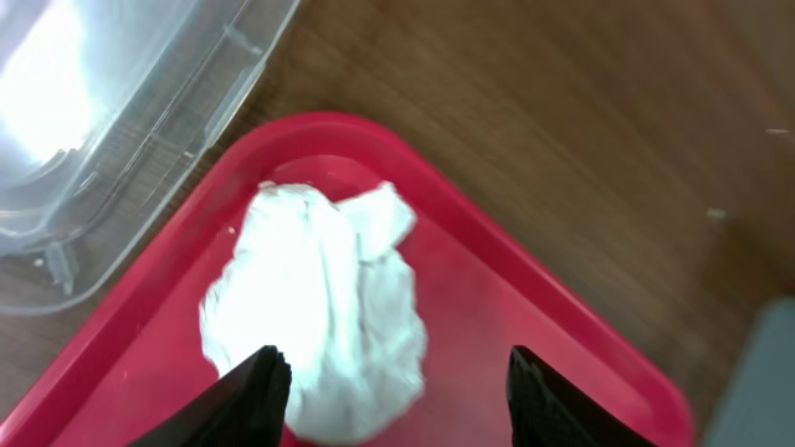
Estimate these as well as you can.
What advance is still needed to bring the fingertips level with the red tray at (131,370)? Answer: 3.7 centimetres along the approach axis.
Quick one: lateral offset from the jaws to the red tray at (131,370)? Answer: Best guess: 9.7 centimetres left.
